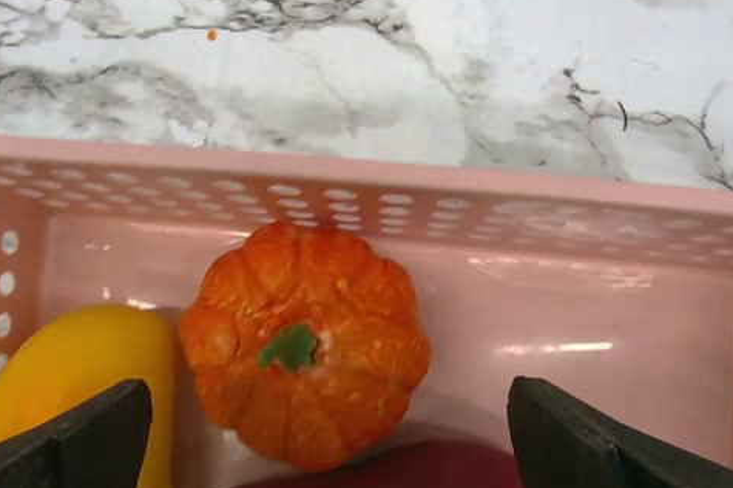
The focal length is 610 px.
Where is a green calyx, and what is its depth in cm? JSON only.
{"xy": [293, 346], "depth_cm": 17.6}
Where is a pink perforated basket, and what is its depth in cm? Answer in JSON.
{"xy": [687, 311], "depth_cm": 22.2}
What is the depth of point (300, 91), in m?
0.230
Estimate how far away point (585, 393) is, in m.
0.225
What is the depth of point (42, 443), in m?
0.100
